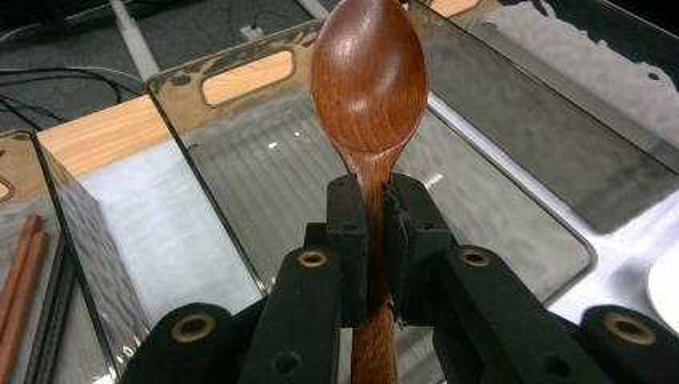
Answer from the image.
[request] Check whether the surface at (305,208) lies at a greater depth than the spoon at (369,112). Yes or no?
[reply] Yes.
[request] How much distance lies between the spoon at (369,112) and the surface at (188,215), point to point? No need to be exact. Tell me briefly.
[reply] The distance is about 21 centimeters.
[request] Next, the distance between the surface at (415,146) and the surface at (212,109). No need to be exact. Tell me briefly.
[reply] Roughly 17 centimeters.
